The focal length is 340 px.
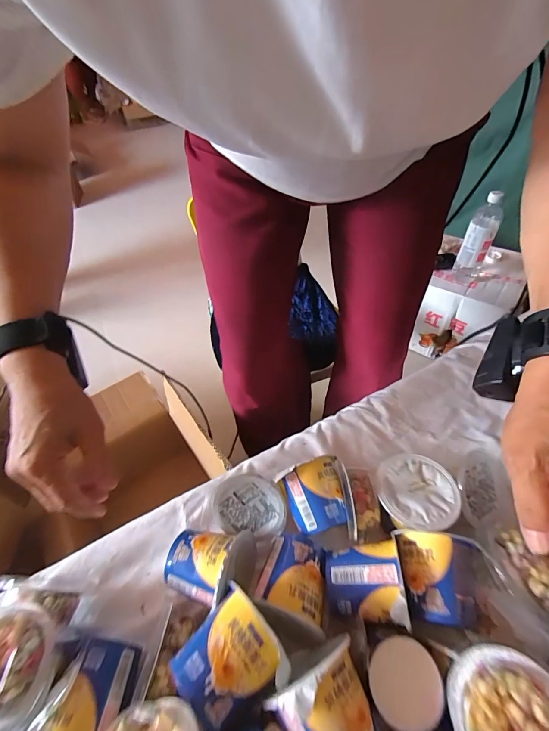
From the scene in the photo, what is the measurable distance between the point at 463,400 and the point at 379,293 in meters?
0.184

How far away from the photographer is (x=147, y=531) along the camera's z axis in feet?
1.139

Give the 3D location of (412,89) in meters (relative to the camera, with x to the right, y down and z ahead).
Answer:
(0.081, -0.161, 0.199)

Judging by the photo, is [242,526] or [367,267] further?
[367,267]

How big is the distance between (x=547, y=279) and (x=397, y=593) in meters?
0.257

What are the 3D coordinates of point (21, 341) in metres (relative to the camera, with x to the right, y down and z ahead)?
(-0.204, -0.019, 0.275)

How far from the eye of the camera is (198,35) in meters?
0.178

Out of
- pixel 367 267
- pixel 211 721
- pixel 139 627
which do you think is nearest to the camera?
pixel 211 721

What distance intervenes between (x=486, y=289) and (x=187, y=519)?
3.077ft

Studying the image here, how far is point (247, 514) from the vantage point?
328 millimetres

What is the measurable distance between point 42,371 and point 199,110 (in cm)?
22.9

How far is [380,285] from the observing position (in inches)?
19.34

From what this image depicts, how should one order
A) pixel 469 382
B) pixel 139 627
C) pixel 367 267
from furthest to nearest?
pixel 367 267 → pixel 469 382 → pixel 139 627

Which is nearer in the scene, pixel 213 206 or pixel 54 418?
pixel 54 418

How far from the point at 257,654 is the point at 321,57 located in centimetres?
35.0

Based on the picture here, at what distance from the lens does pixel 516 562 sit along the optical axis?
25.8 centimetres

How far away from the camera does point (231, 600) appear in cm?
24.2

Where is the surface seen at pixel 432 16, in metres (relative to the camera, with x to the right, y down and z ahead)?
(0.074, -0.163, 0.159)

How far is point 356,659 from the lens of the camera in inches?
9.12

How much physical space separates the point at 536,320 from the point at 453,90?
0.161 meters

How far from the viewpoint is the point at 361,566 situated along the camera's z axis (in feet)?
0.887

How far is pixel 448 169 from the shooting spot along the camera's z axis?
441 mm

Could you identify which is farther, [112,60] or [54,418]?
[54,418]
